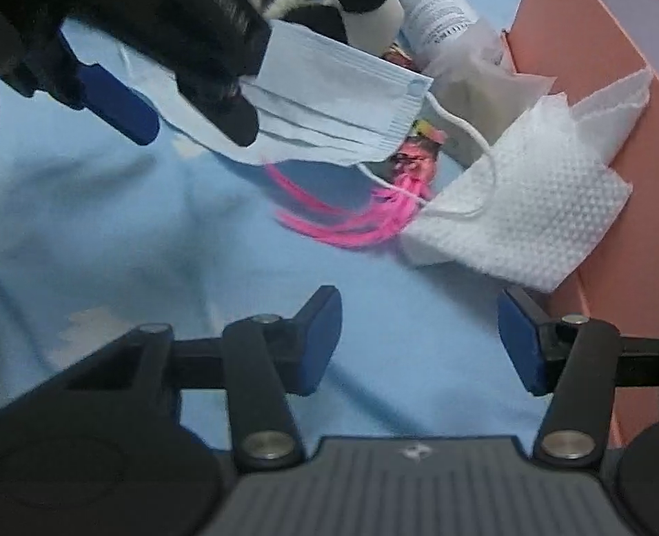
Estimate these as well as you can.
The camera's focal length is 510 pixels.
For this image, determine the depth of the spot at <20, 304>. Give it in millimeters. 187 mm.
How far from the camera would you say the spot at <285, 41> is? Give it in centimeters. 27.9 cm.
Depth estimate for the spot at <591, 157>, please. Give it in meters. 0.193 m.
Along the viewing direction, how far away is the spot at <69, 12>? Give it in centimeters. 11.8 cm.
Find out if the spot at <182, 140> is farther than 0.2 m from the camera Yes.
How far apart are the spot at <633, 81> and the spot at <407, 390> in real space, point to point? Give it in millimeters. 157 mm.
